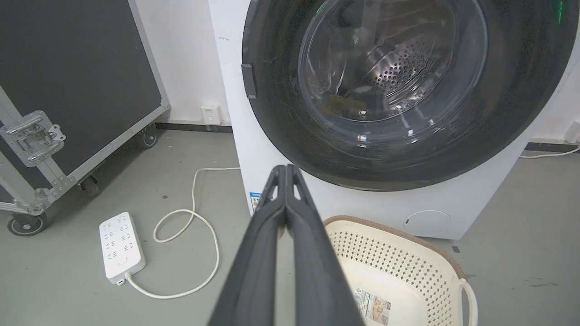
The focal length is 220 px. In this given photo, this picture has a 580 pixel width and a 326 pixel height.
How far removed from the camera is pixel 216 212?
2.553 feet

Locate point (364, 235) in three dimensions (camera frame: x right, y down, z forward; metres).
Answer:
(0.189, 0.193, 0.551)

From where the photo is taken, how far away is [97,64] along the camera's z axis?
0.78m

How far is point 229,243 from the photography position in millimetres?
675

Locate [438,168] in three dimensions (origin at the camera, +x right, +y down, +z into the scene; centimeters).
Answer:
(28.9, 1.9, 42.0)

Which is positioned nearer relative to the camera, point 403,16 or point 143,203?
point 403,16

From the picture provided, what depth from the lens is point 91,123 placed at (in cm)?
77.8

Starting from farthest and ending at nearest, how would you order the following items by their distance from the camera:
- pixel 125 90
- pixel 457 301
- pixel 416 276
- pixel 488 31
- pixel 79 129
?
pixel 125 90
pixel 79 129
pixel 416 276
pixel 457 301
pixel 488 31

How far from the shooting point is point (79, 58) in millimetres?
707

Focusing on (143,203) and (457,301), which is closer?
(457,301)

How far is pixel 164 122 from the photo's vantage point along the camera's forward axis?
1.30 m

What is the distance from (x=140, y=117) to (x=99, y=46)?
0.33 meters

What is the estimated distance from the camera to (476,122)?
0.37 m

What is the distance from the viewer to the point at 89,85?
0.76m

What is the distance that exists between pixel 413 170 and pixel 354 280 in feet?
1.07

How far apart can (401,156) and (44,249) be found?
43.50 inches

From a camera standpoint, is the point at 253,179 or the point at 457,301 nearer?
the point at 457,301

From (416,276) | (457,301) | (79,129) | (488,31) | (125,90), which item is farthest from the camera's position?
(125,90)

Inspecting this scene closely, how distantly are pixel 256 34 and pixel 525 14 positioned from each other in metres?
0.39

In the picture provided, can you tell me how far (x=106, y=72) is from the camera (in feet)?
2.68

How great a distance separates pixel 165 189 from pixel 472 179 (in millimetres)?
1004

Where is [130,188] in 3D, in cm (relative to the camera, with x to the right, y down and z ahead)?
(-66.0, 12.5, 91.5)

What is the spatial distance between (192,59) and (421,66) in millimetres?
988
